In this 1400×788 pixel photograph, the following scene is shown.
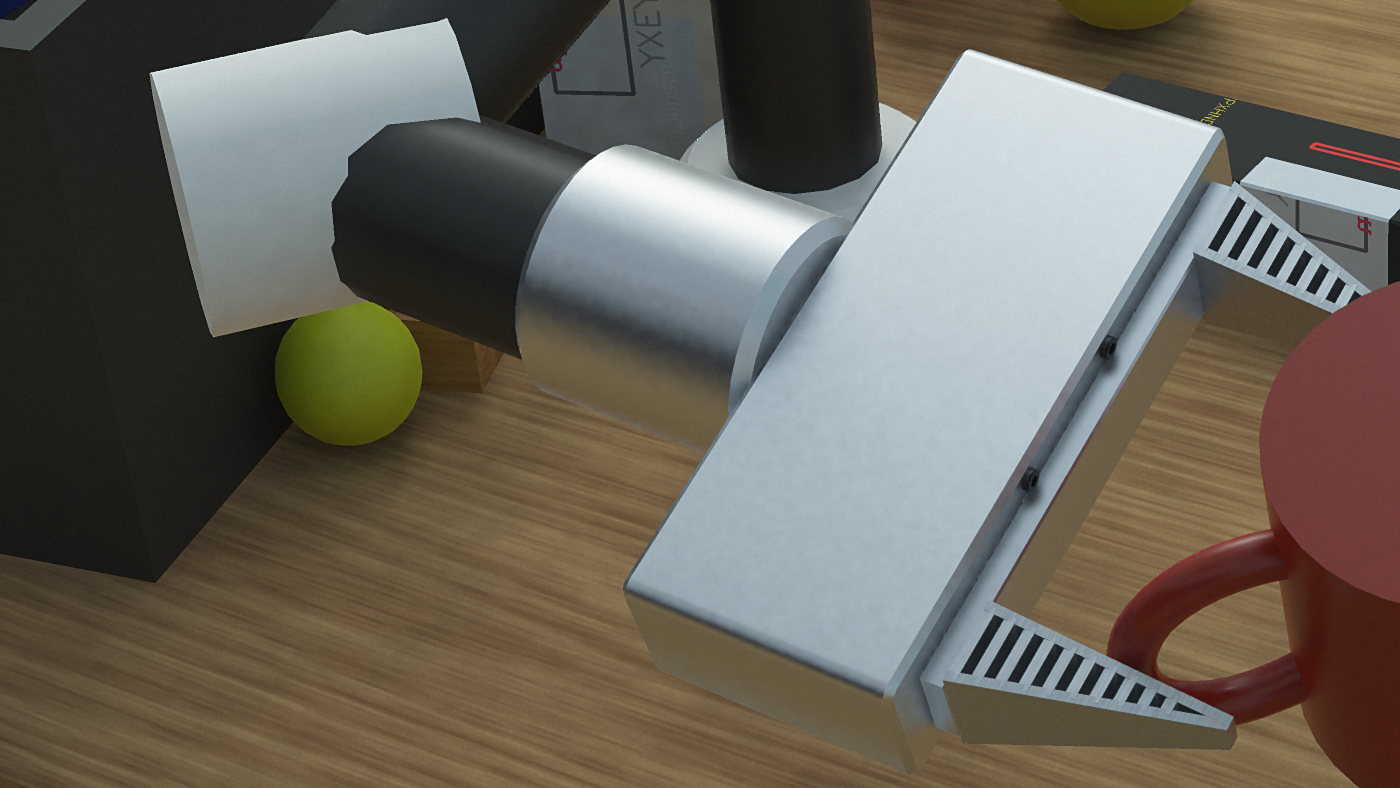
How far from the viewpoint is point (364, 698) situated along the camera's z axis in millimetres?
955

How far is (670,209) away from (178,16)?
274mm

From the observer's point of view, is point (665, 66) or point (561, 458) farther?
point (665, 66)

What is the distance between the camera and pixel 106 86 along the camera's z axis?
949 mm

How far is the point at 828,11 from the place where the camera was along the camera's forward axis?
41.27 inches

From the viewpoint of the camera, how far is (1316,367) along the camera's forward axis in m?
0.68

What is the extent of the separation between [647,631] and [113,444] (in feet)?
0.99

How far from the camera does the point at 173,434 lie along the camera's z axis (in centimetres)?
100.6

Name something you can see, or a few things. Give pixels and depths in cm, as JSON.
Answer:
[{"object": "ball", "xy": [348, 373], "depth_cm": 102.7}]

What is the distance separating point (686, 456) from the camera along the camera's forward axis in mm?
1033

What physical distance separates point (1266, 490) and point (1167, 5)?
54.9 centimetres

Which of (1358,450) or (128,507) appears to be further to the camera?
(128,507)

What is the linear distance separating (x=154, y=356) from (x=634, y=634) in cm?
15.4

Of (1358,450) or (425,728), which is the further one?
(425,728)

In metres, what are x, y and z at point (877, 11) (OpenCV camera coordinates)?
(0.061, -0.132, 1.243)

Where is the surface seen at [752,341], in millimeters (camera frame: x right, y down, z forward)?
(11, -11, 731)

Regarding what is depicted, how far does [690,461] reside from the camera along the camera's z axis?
3.380ft

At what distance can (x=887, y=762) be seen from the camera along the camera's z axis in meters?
0.71
